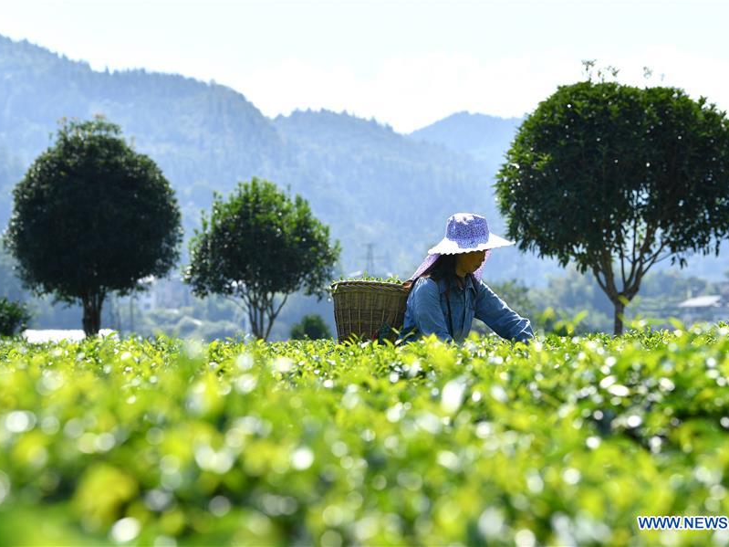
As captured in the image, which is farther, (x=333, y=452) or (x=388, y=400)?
(x=388, y=400)

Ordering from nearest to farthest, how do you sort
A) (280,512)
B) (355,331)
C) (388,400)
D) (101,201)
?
(280,512)
(388,400)
(355,331)
(101,201)

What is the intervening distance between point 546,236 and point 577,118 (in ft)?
10.3

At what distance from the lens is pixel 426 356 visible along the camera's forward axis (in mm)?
5314

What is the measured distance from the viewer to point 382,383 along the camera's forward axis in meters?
4.10

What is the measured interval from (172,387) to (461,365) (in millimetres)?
1983

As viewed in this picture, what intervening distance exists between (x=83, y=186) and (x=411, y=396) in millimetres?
28718

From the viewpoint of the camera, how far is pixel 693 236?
76.6ft

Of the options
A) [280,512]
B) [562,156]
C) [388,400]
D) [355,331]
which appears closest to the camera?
[280,512]

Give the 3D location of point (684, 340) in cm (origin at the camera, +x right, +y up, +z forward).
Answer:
(178, -37, 494)

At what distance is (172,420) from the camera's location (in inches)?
111

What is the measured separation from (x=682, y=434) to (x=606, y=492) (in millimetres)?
853

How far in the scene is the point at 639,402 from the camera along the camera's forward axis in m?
3.89

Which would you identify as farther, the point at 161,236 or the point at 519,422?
the point at 161,236

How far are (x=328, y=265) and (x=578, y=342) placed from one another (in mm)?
27127

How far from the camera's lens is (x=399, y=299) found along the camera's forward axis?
8.68 m

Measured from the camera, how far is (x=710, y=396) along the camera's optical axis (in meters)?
3.75

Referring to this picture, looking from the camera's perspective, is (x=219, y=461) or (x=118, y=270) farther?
(x=118, y=270)

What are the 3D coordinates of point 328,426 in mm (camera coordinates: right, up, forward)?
(-119, -508, 2974)

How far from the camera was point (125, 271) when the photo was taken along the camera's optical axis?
31.4m

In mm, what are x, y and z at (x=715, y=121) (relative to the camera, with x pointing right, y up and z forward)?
(8974, 3869, 22702)

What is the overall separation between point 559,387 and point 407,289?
4698 millimetres

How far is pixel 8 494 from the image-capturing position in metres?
2.21
